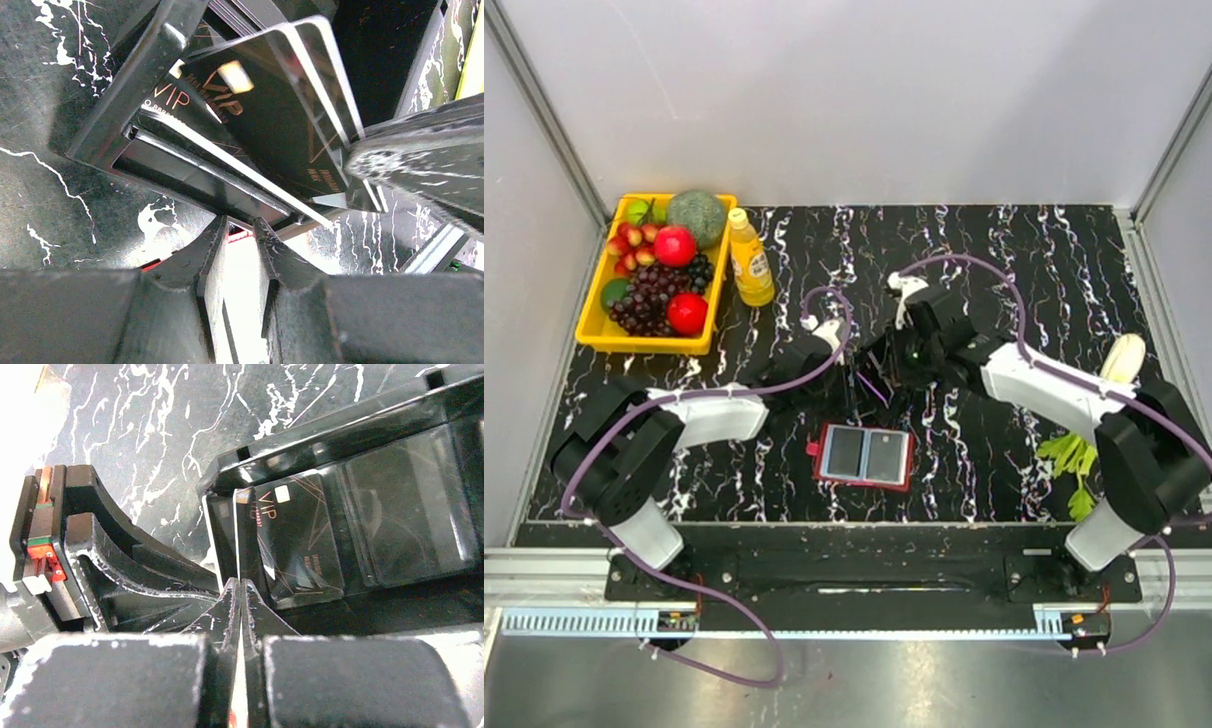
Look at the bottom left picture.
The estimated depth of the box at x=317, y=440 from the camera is 0.14 meters.
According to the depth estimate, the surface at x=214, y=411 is 0.24 meters from the camera.
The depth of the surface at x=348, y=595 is 0.21 meters.
